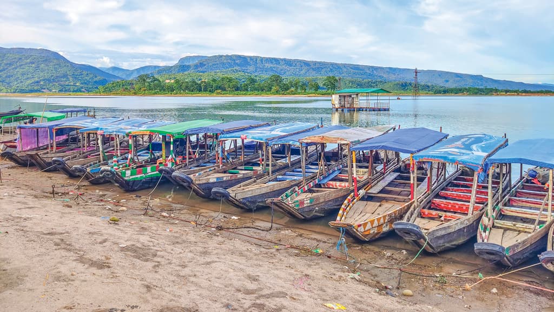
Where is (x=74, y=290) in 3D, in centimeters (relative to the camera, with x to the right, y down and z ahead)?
(-287, 191, 572)

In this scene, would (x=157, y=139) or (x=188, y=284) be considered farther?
(x=157, y=139)

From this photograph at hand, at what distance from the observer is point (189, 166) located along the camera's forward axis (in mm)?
16672

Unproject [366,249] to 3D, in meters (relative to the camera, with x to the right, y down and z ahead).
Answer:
(2.29, 2.40, 10.31)

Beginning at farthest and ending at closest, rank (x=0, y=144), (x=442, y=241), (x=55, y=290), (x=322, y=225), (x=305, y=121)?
(x=305, y=121) → (x=0, y=144) → (x=322, y=225) → (x=442, y=241) → (x=55, y=290)

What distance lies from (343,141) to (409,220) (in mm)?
3542

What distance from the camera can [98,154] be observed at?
19.8 metres

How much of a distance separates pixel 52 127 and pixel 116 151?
4.44 metres

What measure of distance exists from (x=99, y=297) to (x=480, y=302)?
669cm

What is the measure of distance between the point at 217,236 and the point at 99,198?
6.50 m

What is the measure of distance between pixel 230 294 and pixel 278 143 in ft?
26.5

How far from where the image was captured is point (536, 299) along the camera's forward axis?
25.4 feet

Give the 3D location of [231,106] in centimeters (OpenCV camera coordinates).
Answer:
(-840, -920, 7481)

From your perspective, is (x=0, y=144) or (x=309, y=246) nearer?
(x=309, y=246)

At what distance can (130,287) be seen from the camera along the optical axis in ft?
19.9

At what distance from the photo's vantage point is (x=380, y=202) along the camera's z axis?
12031 millimetres

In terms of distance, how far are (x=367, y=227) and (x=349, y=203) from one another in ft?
5.29

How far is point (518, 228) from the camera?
9.55 metres

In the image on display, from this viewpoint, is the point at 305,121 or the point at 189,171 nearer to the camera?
the point at 189,171

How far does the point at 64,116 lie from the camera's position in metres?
25.9

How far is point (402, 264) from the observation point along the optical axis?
9.44 meters

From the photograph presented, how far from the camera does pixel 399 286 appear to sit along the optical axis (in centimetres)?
820

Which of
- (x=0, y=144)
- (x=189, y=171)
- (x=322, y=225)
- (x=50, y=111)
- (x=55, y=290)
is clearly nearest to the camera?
(x=55, y=290)
